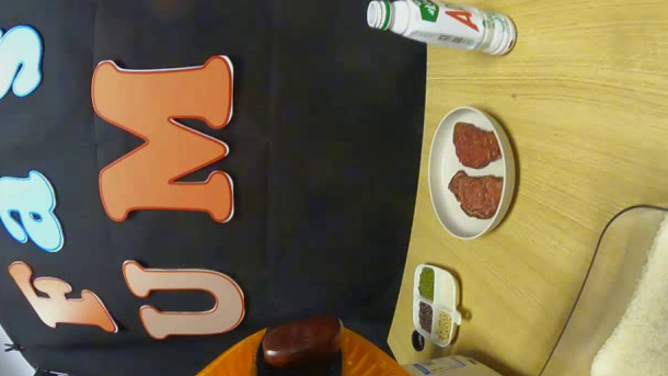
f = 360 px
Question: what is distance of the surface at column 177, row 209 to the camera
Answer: It's roughly 70.5 cm from the lens.

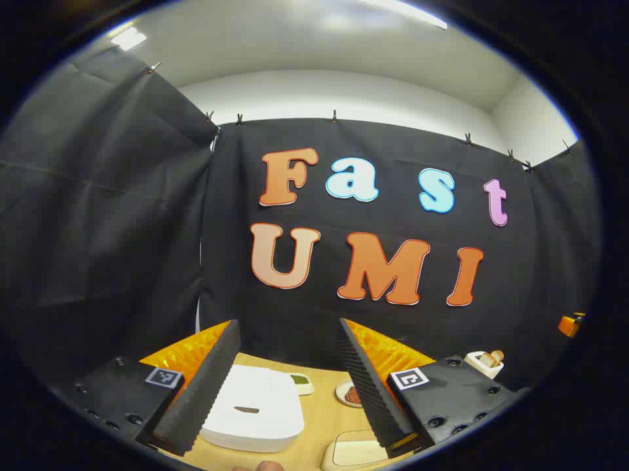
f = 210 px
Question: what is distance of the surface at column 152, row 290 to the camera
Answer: It's roughly 65.8 cm from the lens.

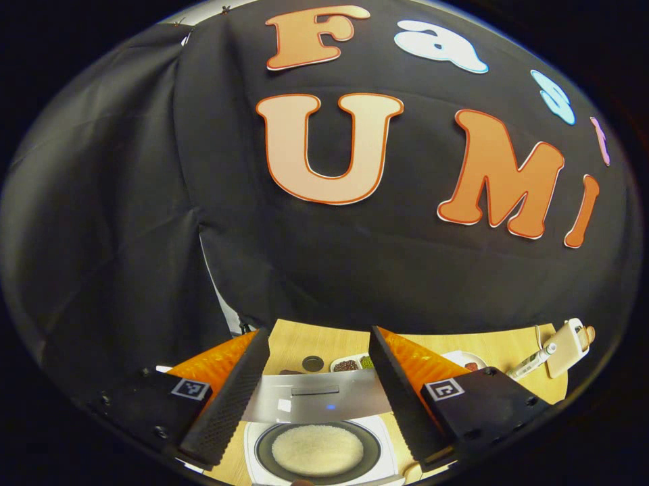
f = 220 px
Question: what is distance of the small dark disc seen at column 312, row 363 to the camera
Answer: It's roughly 47.8 cm from the lens.

